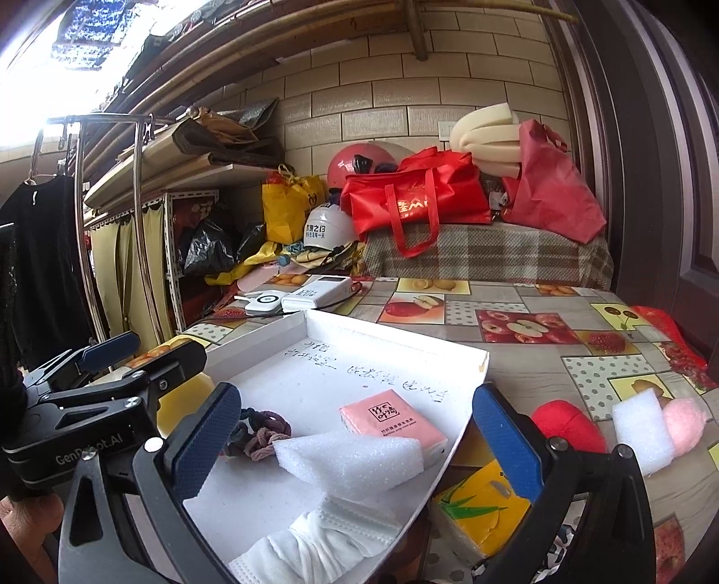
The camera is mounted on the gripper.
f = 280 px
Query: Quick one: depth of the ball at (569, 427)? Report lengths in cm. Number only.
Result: 12.1
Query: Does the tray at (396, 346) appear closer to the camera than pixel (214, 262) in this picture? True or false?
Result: True.
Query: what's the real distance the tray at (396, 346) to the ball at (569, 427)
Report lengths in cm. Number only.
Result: 20.6
